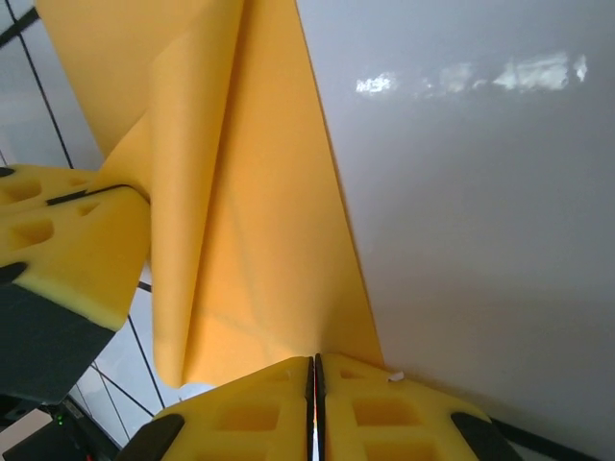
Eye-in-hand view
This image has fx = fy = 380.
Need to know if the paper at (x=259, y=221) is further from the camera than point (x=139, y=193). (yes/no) no
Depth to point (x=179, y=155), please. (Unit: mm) 80 mm
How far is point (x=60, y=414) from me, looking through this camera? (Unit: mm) 398 mm
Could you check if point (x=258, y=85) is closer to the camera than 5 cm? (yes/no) no
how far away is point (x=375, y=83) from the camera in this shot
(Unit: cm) 6.0 cm
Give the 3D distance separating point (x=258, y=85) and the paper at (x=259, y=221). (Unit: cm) 3.1 cm
